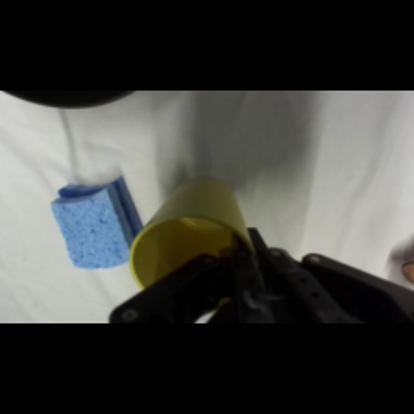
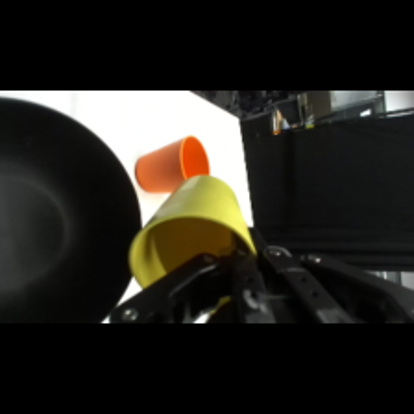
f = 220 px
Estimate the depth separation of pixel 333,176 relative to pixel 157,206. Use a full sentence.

With pixel 157,206 set to zero depth, pixel 333,176 sits at 1215 mm.

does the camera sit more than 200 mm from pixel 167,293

no

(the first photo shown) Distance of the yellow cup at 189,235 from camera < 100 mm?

no

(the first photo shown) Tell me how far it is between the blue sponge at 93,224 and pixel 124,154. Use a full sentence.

distance from the blue sponge at 93,224 to pixel 124,154 is roughly 70 mm

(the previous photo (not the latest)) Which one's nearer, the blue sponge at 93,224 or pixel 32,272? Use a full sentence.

Of the blue sponge at 93,224 and pixel 32,272, the camera is closer to the blue sponge at 93,224.

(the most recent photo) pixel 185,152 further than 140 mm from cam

yes

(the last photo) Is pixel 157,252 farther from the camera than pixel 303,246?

no

